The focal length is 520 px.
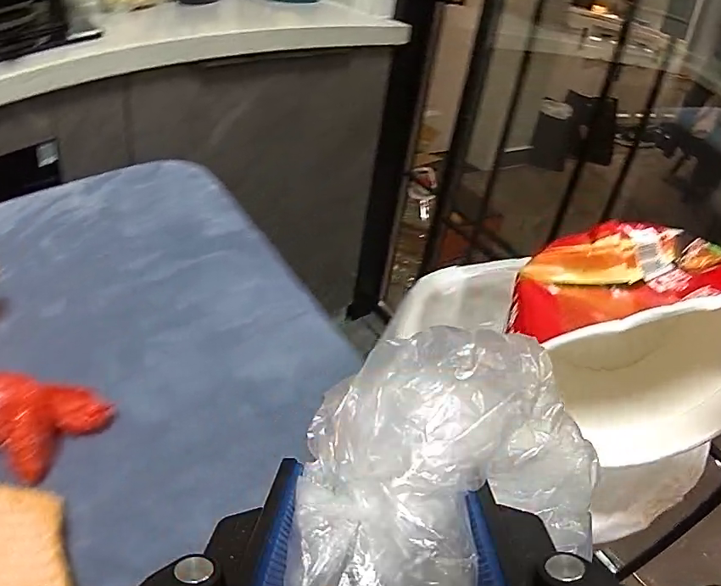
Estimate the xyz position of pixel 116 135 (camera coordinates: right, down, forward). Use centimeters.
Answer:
(-38.2, -25.3, 73.1)

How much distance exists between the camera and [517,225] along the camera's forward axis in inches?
36.30

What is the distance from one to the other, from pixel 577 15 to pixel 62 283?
774mm

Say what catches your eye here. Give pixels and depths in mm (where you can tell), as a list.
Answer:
- bin [450, 301]: 419 mm
- blue table [172, 276]: 377 mm
- wafer [2, 556]: 179 mm
- crumpled clear plastic bag [399, 462]
- red wrapper [35, 421]: 232 mm

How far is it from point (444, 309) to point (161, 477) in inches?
10.06

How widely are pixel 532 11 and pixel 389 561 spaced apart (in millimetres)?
880

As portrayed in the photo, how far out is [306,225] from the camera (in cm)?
109.9

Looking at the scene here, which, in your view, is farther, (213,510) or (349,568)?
(213,510)

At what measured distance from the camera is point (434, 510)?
103mm

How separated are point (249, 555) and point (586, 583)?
5.5 centimetres

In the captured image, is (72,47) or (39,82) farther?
(72,47)

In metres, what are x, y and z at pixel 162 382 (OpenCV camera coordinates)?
(-0.122, 0.053, 0.300)

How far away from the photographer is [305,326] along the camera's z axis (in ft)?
1.17

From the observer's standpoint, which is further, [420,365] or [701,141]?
[701,141]

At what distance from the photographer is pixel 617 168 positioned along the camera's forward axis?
712 millimetres

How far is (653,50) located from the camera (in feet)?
1.95

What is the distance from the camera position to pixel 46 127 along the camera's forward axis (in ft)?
2.13

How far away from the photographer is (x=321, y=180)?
105.1 centimetres
